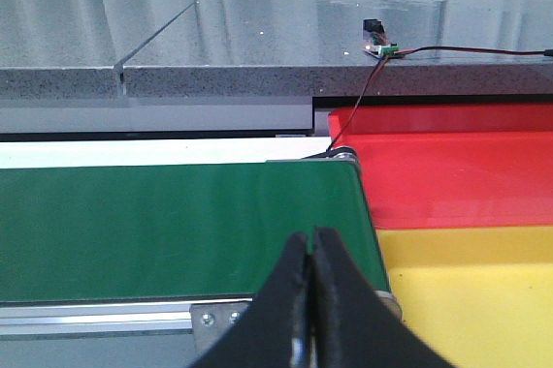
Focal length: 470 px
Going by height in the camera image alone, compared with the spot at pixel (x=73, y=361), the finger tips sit higher.
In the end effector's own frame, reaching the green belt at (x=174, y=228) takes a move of 8.9 cm to the left, 9.3 cm down and 17.3 cm forward.
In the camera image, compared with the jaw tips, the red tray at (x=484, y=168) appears higher.
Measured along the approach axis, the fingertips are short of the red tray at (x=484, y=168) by 36.7 cm.
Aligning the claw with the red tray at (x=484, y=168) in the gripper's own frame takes 18.8 cm to the right and 13.9 cm down.
